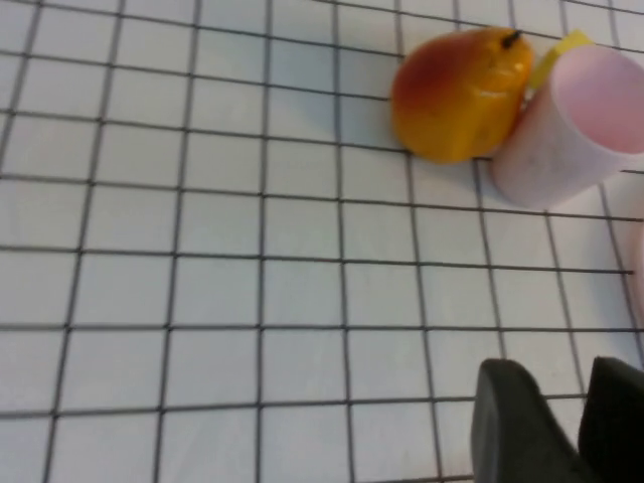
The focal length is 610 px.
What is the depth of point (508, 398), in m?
0.10
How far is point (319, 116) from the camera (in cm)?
43.4
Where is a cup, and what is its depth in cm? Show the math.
Position in the image: (570, 127)
Edges: (530, 103), (626, 166)
Span in pixels = sqrt((626 - 530)^2 + (166 - 103)^2) = 115 px
Actual span: about 6.8 cm
Depth = focal length * actual span / span in pixels = 610 * 6.8 / 115 = 36.1 cm
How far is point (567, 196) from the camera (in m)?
0.41
